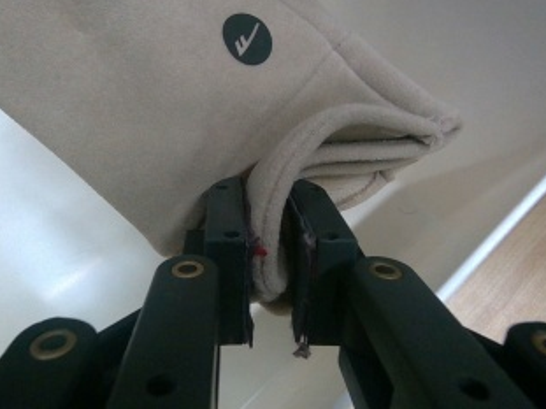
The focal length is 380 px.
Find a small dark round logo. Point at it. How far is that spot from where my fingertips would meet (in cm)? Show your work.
Where the fingertips would meet: pixel (260, 223), depth ≈ 11.4 cm
Small dark round logo: pixel (248, 37), depth ≈ 12.9 cm
Ahead = object depth - fingertip depth = 12.9 - 11.4 = 1.5 cm
Right of the fingertips ≈ -0.3 cm
Down from the fingertips ≈ -6.2 cm
Distance = √(ahead² + right² + down²) = √(1.5² + (-0.3)² + (-6.2)²) = 6.4 cm
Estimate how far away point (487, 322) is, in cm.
17.2
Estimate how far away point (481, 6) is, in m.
0.26
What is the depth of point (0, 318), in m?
0.16
